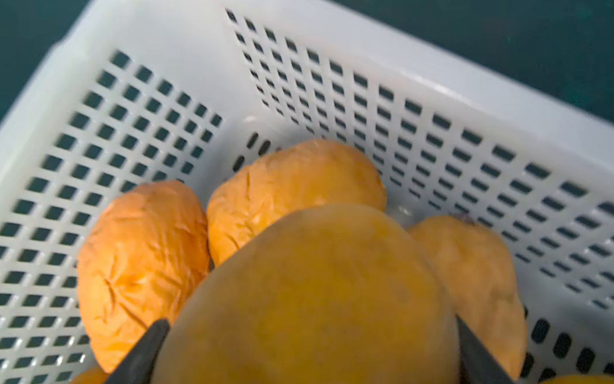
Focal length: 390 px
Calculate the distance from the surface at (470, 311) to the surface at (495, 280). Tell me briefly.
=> Roughly 0.017 m.
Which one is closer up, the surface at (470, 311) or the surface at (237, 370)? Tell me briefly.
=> The surface at (237, 370).
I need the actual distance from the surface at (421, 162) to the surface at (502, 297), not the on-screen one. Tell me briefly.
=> Straight line: 0.056 m.
